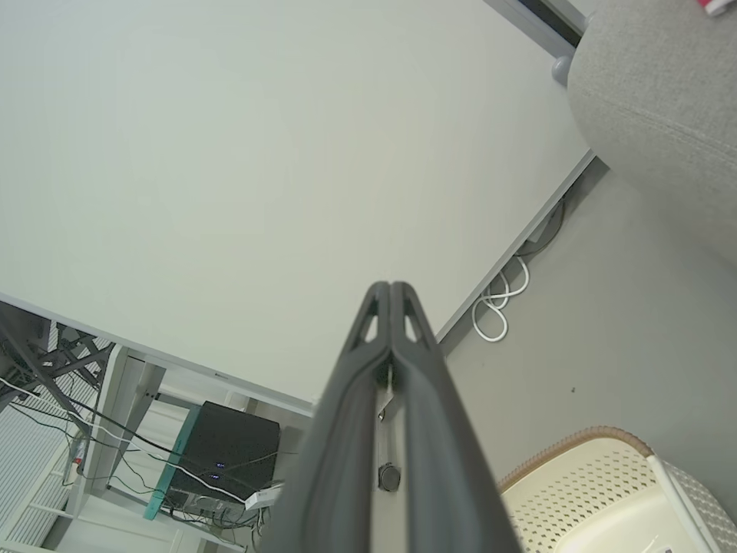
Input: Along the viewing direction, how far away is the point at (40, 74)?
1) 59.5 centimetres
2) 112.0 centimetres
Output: 1
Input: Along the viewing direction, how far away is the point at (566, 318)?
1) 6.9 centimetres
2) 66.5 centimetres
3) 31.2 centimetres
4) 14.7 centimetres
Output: 2
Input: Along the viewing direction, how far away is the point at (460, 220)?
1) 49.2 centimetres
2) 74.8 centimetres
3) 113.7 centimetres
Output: 2
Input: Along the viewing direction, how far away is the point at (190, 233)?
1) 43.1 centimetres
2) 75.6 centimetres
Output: 2
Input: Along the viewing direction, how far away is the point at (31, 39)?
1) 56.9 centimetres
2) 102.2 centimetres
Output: 1
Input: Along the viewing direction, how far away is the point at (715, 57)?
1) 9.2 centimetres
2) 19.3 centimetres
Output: 2
